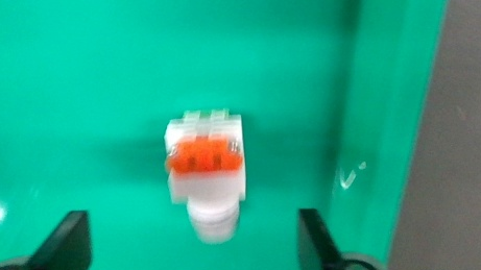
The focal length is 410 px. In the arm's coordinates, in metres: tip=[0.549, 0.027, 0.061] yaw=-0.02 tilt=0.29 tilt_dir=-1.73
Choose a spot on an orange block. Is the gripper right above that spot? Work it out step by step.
Orange block: pixel (207, 167)
Where the gripper would land: (202, 185)
Error right in the image ≈ 0.003 m
Error up in the image ≈ 0.010 m
Image right, in the arm's axes = (cos(yaw), sin(yaw)) = (cos(-0.02), sin(-0.02)) = (1.000, -0.020)
Image up, in the arm's axes = (-sin(yaw), cos(yaw)) = (0.020, 1.000)
Move = error right × image right + error up × image up = 0.003 × (1.000, -0.020) + 0.010 × (0.020, 1.000) = (0.003, 0.010) m
New position = tip + move = (0.549, 0.027) + (0.003, 0.010) = (0.552, 0.037) m
Length of the move = √(0.003² + 0.010²) = 0.010 m
Lined up (within 0.02 m)? 0.010 < 0.02, so yes
